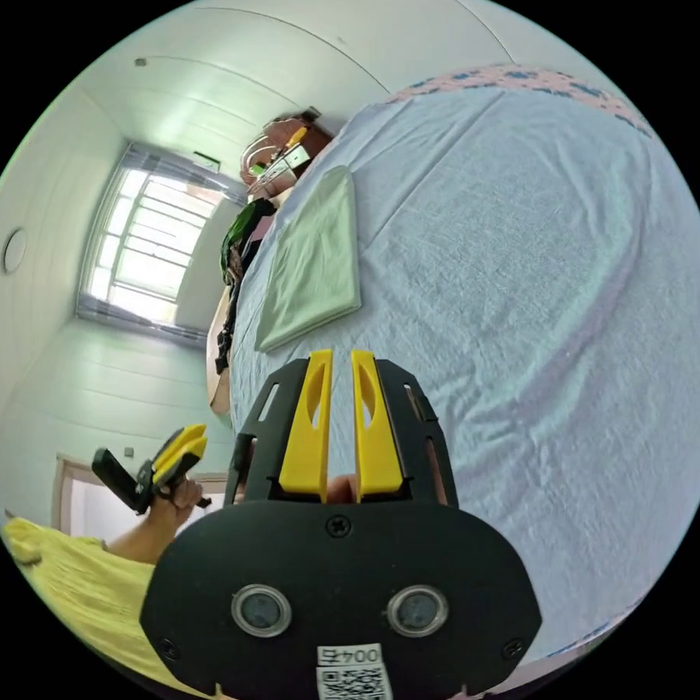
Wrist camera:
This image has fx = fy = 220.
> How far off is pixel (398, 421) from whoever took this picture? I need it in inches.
3.1 in
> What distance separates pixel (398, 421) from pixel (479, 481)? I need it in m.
0.132 m
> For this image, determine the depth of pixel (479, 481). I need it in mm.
137 mm
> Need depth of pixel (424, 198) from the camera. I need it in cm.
25.1 cm
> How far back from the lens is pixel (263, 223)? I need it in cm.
137.9 cm
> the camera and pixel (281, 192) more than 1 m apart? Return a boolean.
True
